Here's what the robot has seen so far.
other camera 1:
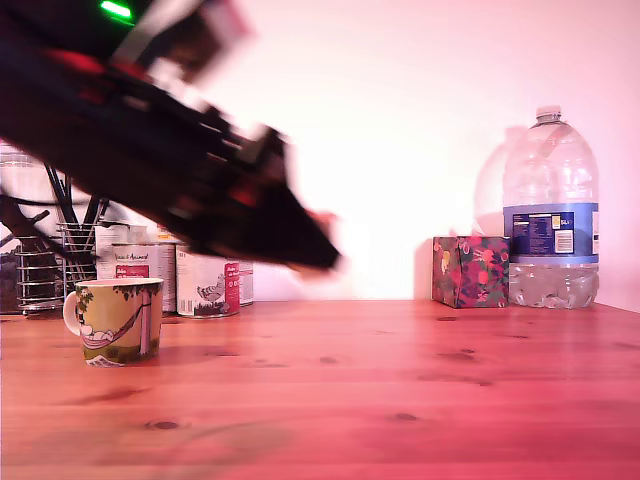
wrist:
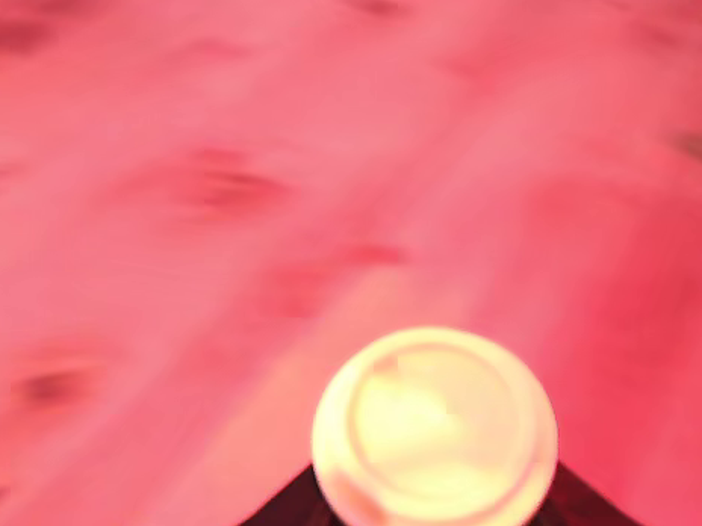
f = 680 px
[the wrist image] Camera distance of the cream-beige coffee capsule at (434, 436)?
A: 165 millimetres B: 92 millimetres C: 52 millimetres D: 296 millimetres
B
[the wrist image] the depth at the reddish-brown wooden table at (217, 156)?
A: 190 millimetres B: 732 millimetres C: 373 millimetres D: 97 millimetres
C
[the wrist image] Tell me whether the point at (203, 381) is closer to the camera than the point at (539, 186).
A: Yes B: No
A
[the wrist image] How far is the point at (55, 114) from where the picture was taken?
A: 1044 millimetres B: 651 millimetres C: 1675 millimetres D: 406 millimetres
D
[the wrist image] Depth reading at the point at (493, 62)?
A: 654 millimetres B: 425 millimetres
B
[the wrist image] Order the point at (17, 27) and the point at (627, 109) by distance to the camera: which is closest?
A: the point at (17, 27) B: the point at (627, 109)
B
